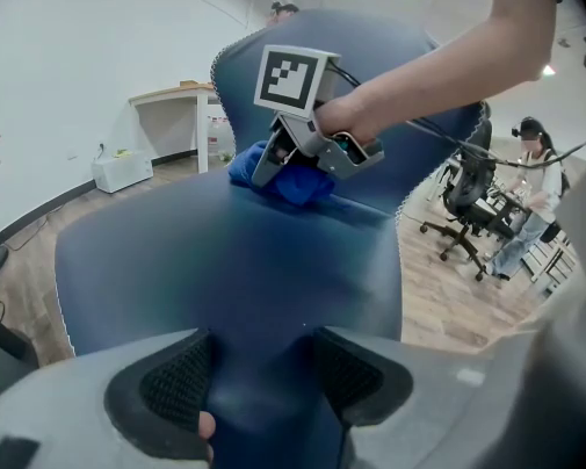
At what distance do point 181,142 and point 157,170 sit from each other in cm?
61.1

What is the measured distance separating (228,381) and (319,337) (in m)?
0.06

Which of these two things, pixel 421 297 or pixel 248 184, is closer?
pixel 248 184

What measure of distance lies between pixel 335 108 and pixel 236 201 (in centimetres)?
17.4

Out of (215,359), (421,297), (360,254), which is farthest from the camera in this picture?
(421,297)

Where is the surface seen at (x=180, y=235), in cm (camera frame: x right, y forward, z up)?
(-11.6, 15.9, 0.0)

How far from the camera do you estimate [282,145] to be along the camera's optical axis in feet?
0.68

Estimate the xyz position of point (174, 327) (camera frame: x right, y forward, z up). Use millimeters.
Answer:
(-75, 88, -61)

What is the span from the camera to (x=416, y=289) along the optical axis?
0.94 m

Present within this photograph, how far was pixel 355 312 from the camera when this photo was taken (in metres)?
0.14

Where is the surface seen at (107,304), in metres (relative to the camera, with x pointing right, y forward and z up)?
(-0.131, 0.077, -0.050)

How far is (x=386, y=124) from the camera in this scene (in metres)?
0.18

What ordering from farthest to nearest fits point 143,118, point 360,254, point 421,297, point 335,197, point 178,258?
point 143,118, point 421,297, point 335,197, point 360,254, point 178,258

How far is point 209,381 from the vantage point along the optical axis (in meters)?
0.07

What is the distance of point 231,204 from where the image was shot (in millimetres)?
229

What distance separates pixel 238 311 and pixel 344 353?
75 mm

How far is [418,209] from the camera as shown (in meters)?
2.09

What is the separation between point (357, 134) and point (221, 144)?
2.57 m

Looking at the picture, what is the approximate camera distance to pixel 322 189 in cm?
25.8

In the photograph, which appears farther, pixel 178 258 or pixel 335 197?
pixel 335 197

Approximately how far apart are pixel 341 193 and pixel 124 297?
342 mm

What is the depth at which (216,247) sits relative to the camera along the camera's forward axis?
0.16 meters

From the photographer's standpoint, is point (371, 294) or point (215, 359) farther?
point (371, 294)
